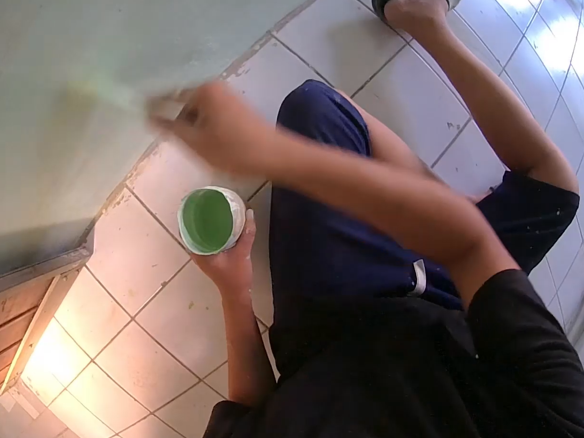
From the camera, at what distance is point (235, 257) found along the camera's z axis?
424 mm

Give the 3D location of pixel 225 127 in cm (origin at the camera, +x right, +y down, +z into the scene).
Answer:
(-5.2, -7.3, 22.4)

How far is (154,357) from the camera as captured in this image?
568 mm

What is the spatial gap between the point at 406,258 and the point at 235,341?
0.300 m

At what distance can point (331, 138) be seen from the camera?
397 mm

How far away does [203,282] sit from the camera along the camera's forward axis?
22.53 inches

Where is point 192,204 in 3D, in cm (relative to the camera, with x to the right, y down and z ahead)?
(-14.6, -2.1, 41.8)

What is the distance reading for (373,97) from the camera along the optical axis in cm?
54.7

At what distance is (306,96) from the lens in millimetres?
405

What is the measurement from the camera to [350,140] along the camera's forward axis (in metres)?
0.407

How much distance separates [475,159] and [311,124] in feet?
1.384

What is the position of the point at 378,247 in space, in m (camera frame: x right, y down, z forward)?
(0.129, 0.042, 0.425)

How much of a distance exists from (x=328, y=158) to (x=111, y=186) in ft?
1.536

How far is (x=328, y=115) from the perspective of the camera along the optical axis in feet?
1.298

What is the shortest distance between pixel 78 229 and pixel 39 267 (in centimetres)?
13.0

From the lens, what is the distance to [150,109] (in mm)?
244
